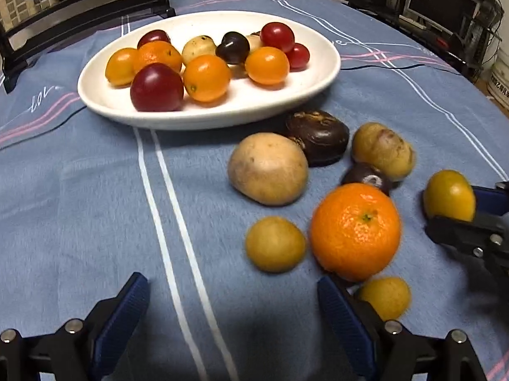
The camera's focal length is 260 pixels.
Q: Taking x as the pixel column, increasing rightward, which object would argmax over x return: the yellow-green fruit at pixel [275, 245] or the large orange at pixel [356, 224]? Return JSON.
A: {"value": "the large orange"}
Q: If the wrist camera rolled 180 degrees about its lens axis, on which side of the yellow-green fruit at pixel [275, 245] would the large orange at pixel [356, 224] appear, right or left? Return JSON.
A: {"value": "left"}
